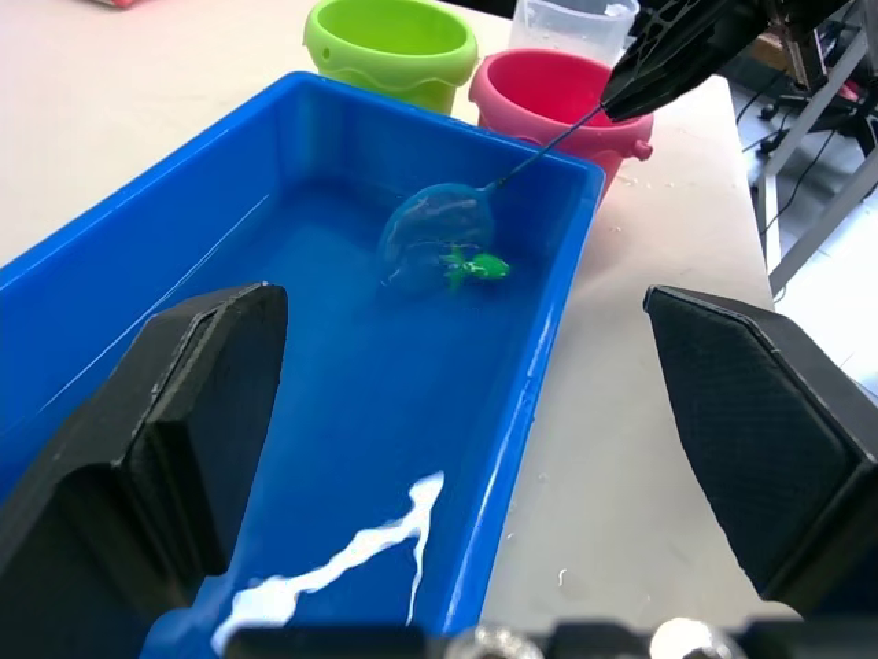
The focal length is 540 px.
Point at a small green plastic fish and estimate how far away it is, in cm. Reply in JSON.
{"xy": [483, 267], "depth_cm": 29.0}
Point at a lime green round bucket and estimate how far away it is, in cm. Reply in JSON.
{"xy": [431, 40], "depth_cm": 38.2}
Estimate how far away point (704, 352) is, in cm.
7.9
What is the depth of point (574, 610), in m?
0.187
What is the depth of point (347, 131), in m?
0.312
